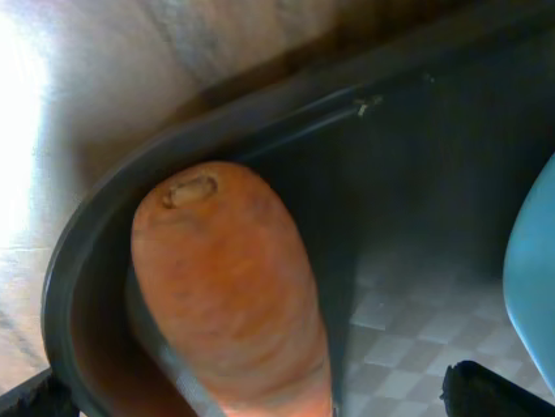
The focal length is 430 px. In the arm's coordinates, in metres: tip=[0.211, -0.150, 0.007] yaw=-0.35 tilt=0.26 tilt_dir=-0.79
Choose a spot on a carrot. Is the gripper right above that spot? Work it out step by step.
Carrot: at (227, 307)
Spot straight below the gripper: (244, 330)
Gap right in the picture ≈ -0.007 m
Gap up in the picture ≈ 0.027 m
Picture right, in the arm's axes = (cos(yaw), sin(yaw)) = (cos(-0.35), sin(-0.35)) = (0.939, -0.343)
Picture up, in the arm's axes = (-sin(yaw), cos(yaw)) = (0.343, 0.939)
Move = gap right · picture right + gap up · picture up = -0.007 · (0.939, -0.343) + 0.027 · (0.343, 0.939) = (0.003, 0.028) m
Goal = tip + move = (0.211, -0.150) + (0.003, 0.028) = (0.214, -0.122) m
Distance to move = √(0.003² + 0.028²) = 0.028 m
Lined up (within 0.02 m)? 0.028 ≥ 0.02, so no
